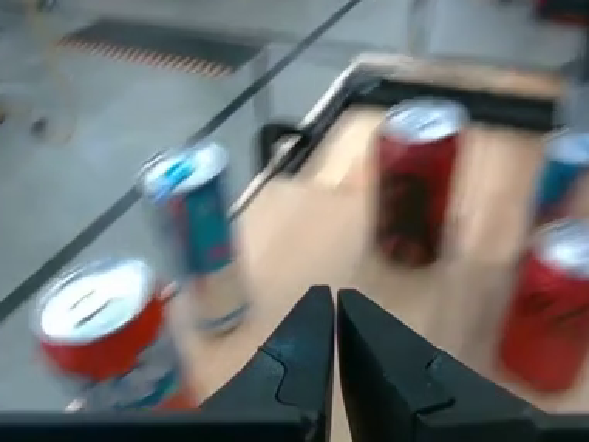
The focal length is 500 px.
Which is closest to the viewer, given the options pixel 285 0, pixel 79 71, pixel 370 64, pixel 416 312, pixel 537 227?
pixel 416 312

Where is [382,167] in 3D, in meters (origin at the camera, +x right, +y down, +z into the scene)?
(0.063, -0.038, 0.361)

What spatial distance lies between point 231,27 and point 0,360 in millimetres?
2536

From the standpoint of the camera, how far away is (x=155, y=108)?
2.512m

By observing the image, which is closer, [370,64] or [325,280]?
[325,280]

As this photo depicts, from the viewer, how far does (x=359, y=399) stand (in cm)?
8.3

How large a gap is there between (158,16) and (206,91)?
1.283m

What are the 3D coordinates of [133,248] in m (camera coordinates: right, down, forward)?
(-0.566, 0.095, 1.757)

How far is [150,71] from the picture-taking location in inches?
111.96

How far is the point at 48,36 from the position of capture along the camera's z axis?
3.346 meters

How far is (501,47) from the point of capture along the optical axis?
282.4 cm

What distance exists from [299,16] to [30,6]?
216.4cm

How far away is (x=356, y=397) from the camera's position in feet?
0.279

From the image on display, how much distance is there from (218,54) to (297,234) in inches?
107.46

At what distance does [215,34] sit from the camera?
3179 mm

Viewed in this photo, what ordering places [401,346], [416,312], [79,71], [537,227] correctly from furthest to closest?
[79,71] → [537,227] → [416,312] → [401,346]

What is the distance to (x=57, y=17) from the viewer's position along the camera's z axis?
3.599 m

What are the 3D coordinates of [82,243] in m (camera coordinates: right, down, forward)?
(-0.759, 0.081, 1.782)

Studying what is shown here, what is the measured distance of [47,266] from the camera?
170.6 cm

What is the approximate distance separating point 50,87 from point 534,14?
2.956 meters

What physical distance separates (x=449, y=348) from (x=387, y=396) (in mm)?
363

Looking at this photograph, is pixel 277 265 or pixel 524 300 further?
pixel 277 265
